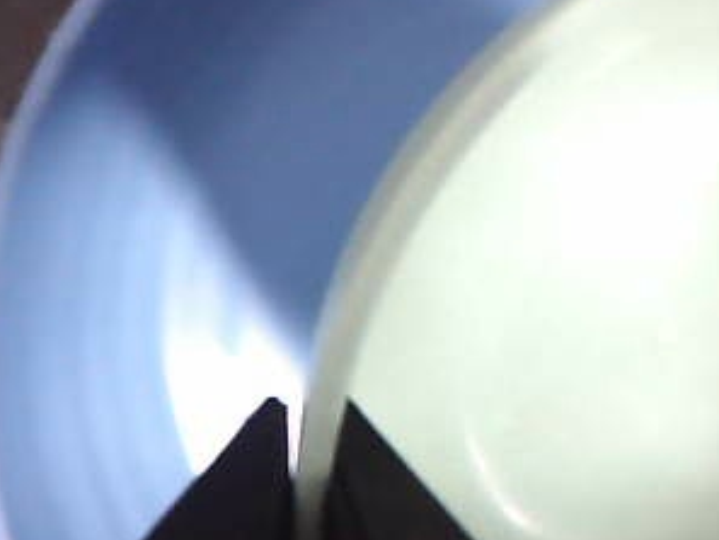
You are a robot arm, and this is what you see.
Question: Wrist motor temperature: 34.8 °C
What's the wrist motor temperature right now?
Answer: The wrist motor is at 34.8 °C.

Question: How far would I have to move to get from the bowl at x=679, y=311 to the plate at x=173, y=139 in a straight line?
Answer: 8.1 centimetres.

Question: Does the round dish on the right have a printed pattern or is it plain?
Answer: It's plain, with no printed pattern visible.

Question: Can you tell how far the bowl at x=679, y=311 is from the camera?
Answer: 16.5 centimetres.

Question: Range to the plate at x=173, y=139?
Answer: 17.1 centimetres.

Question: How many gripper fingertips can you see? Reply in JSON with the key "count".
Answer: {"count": 2}

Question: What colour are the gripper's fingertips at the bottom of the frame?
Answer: The fingertips are black.

